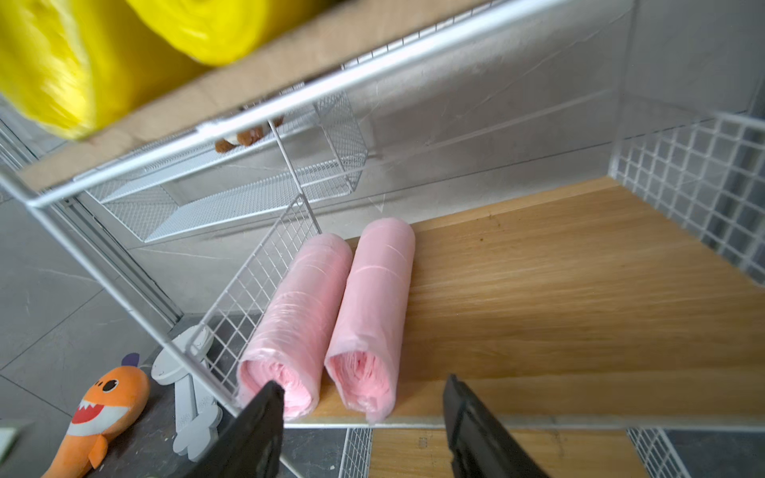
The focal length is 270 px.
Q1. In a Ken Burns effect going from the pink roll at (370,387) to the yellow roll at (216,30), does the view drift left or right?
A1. Left

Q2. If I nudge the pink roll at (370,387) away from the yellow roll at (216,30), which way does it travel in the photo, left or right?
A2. Right

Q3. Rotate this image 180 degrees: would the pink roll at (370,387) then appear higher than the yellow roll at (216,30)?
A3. Yes

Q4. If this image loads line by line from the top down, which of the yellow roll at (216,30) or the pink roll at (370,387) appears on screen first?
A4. The yellow roll

